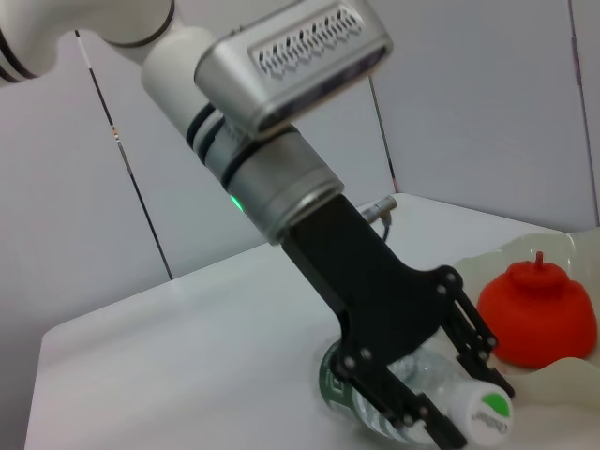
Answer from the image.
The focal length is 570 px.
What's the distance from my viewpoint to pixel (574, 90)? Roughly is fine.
~23 inches
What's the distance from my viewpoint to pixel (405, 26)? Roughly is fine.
~31 inches
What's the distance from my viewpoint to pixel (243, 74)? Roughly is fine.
~10 inches
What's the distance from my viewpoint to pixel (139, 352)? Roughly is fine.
~26 inches
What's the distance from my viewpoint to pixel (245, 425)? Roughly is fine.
~19 inches
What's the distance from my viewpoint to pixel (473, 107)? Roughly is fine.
~29 inches
